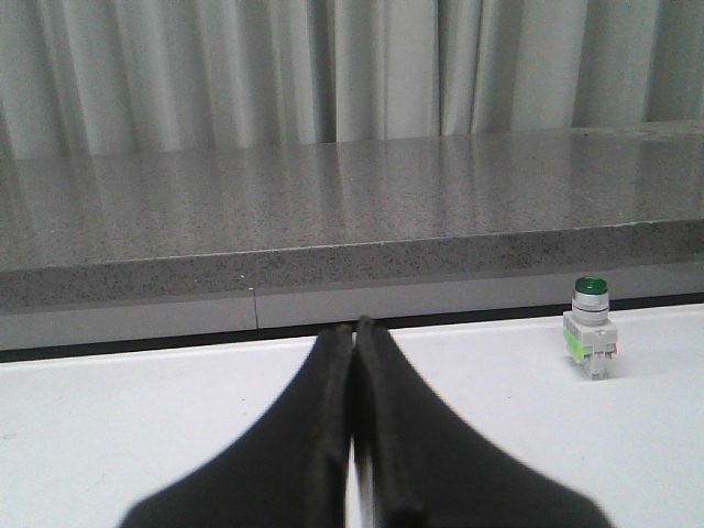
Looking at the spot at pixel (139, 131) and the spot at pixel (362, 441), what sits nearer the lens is the spot at pixel (362, 441).
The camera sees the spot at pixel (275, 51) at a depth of 108.6 centimeters.
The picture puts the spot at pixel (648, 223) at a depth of 52.6 centimeters.
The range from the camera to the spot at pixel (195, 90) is 110.3 centimeters.
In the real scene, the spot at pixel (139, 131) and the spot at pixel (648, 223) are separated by 96.1 centimeters, point to point.
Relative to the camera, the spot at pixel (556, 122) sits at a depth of 117.6 centimeters.
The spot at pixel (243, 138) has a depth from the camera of 111.7 centimeters.
